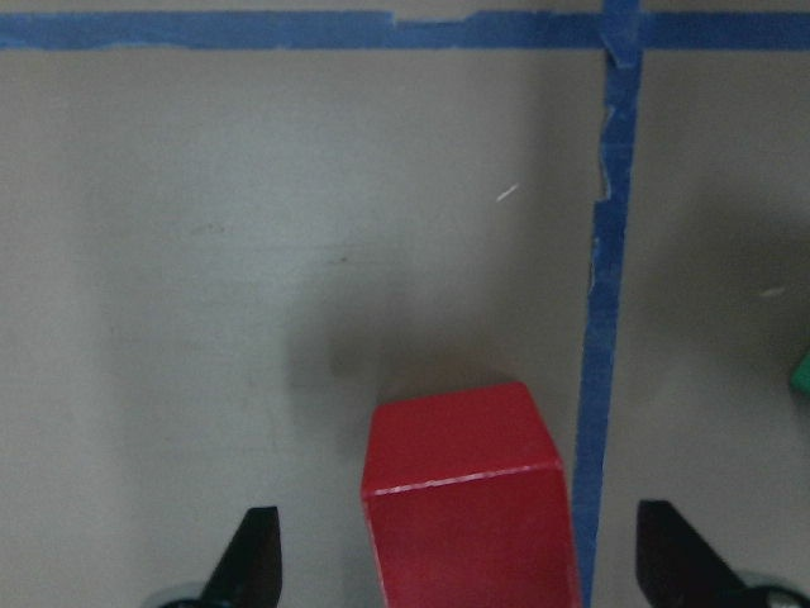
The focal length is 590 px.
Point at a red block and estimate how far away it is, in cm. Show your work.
Location: (465, 497)
Endpoints: (368, 520), (566, 492)
Span in the image = √((566 − 368)² + (520 − 492)²) = 200 px
Physical span ≈ 4.9 cm
Distance = focal length × physical span / span in the image = 590 × 4.9 / 200 = 14.5 cm
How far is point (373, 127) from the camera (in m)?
0.169
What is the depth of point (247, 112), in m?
0.169
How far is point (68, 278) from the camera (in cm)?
18.2
